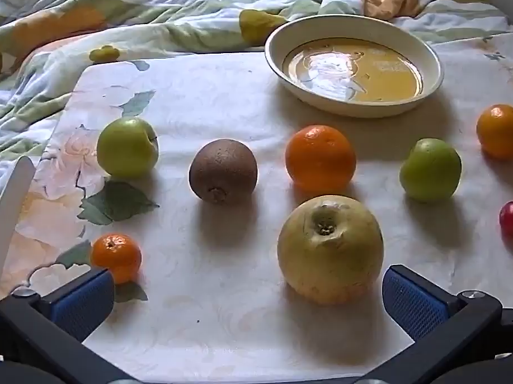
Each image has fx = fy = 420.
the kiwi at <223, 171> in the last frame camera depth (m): 0.313
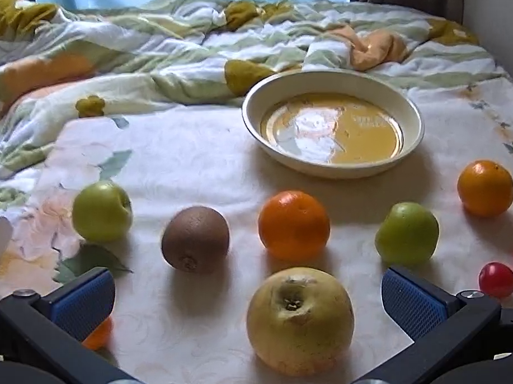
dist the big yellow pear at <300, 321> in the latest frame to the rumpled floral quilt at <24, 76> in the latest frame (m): 0.931
